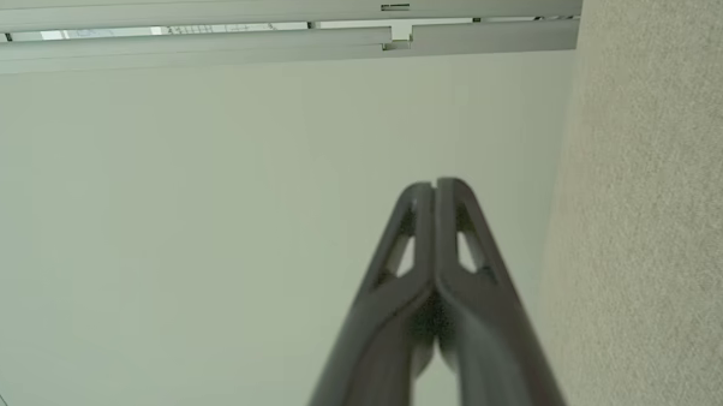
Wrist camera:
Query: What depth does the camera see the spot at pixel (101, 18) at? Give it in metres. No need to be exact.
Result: Depth: 0.69 m.
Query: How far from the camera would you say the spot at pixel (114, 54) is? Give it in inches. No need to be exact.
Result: That's 28 in.
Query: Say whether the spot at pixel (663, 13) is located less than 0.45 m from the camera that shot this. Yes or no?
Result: Yes.
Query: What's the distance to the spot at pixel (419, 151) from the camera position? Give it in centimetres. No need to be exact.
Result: That's 80 cm.
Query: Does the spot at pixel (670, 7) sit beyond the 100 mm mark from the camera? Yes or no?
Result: Yes.
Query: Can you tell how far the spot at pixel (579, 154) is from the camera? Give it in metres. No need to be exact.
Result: Its depth is about 0.39 m.
